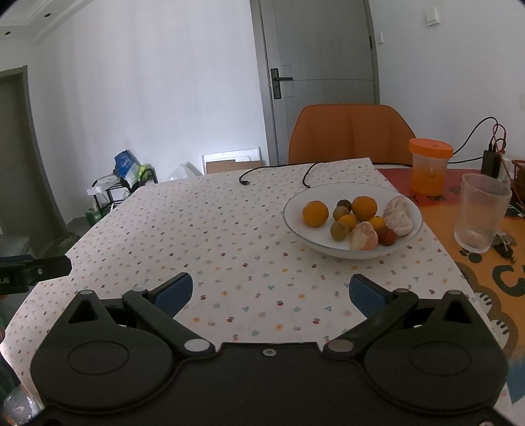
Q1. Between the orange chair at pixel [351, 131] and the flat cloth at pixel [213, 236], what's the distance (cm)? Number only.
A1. 66.3

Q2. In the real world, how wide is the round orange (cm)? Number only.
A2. 4.0

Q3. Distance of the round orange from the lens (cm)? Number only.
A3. 36.2

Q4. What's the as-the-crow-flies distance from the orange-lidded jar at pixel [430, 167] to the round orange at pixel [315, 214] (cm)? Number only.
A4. 27.9

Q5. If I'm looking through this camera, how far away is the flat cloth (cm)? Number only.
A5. 39.9

